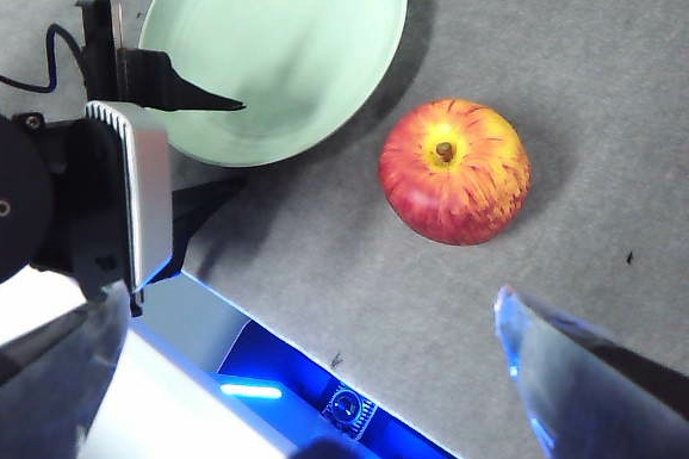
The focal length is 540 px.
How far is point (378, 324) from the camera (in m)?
0.307
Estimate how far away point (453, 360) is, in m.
0.287
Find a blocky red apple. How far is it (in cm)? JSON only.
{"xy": [453, 169], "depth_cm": 24.9}
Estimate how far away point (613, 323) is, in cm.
26.4
